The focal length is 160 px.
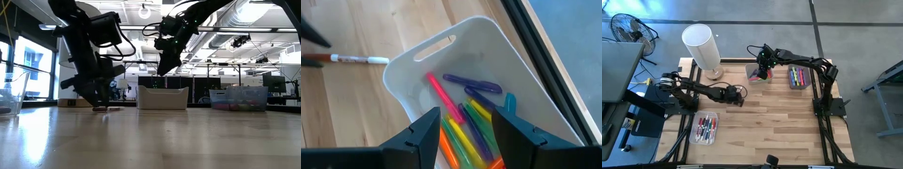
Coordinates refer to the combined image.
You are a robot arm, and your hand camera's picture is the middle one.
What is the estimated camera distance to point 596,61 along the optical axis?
117.9 centimetres

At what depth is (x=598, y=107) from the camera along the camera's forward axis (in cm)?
110.0

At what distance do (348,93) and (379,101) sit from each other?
2.06 inches

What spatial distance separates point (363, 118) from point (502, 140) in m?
0.218

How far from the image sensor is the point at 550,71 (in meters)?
0.225

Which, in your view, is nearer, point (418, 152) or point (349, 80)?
point (418, 152)

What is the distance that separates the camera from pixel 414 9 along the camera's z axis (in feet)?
0.903

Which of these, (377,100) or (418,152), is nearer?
(418,152)

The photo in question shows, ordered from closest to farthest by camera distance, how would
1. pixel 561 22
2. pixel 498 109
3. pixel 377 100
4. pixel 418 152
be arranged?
pixel 418 152
pixel 498 109
pixel 377 100
pixel 561 22

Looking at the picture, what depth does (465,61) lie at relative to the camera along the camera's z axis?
24.6cm

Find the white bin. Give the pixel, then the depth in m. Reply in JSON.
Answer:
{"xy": [489, 90], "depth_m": 0.229}

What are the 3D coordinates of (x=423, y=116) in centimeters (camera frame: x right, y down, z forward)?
(-1.6, 1.8, 8.9)

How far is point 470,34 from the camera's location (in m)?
0.218

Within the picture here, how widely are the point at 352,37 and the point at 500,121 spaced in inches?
11.04

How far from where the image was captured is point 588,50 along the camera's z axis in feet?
3.932

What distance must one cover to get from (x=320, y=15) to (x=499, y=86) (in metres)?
0.327

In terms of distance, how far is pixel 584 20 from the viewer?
1.253 meters

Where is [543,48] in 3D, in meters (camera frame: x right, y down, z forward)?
(0.134, -0.052, 0.229)
